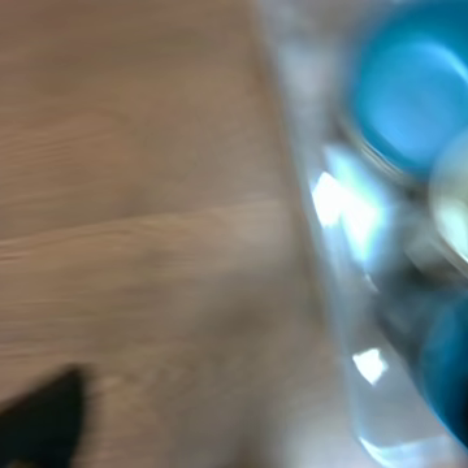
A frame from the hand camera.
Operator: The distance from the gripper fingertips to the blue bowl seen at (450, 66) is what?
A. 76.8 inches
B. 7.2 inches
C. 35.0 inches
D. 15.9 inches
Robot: D.
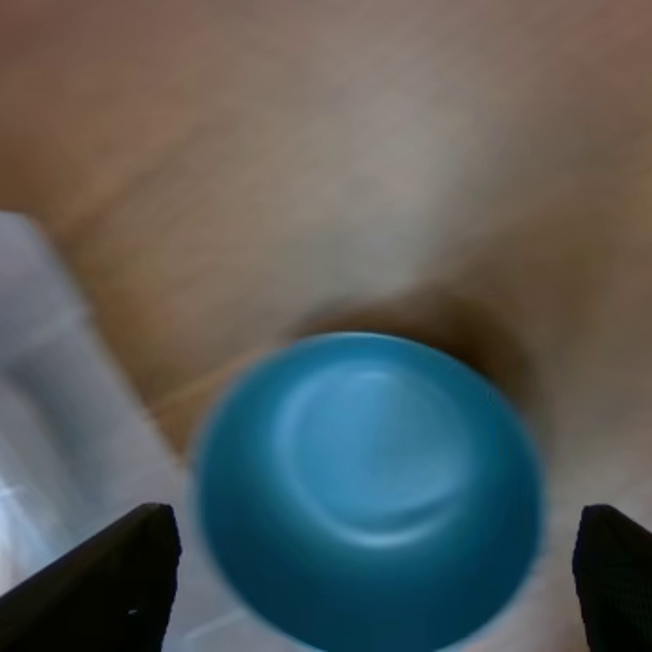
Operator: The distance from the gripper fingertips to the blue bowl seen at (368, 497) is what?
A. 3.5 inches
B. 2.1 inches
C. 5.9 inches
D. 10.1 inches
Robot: D.
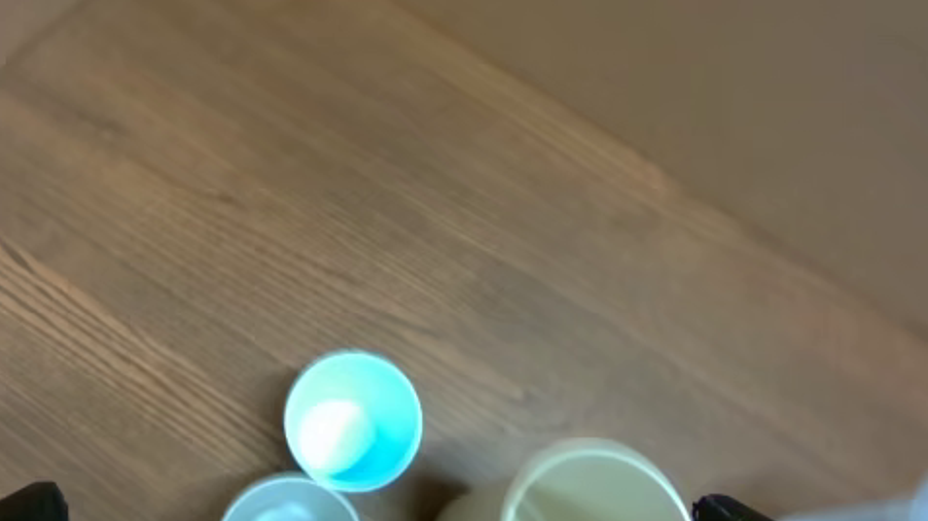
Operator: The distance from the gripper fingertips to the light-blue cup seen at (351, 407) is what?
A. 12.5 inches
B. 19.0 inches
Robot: A.
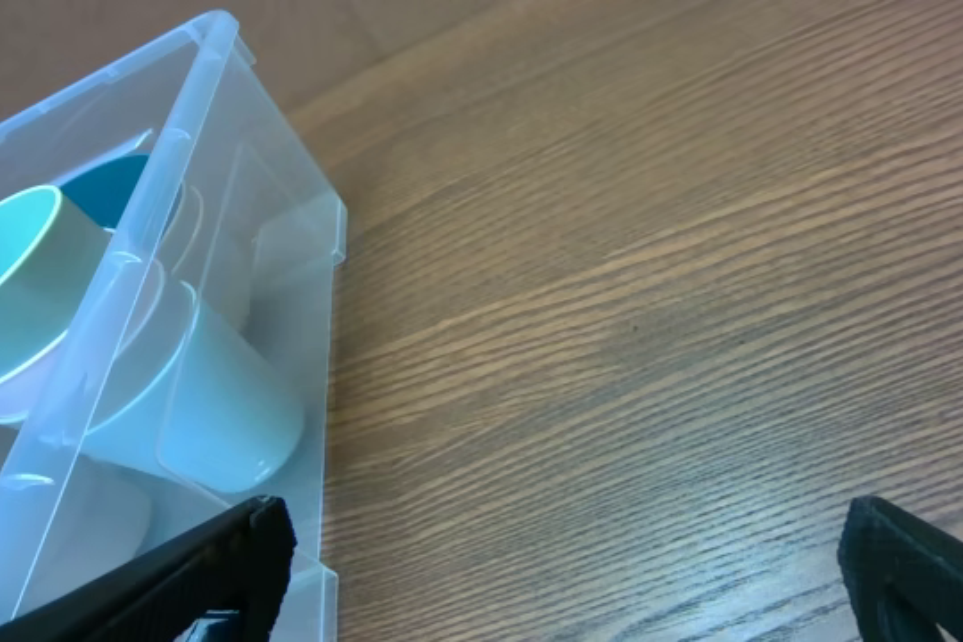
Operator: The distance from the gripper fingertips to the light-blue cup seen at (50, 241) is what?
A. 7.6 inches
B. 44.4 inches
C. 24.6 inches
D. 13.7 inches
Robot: A.
